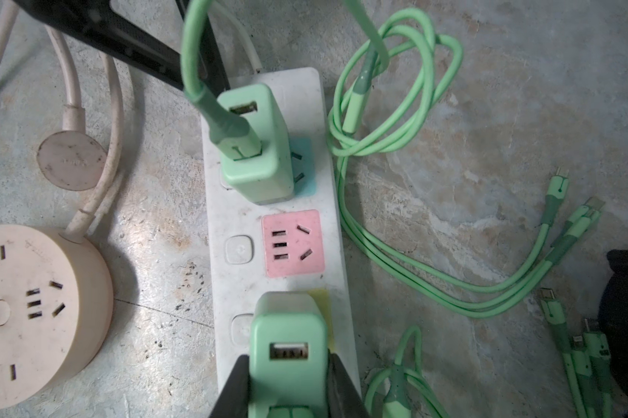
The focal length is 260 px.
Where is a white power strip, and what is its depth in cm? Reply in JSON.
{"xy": [240, 257], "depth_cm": 14.6}
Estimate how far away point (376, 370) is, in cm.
16.5
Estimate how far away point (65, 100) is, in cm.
19.7
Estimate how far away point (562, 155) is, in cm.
17.6
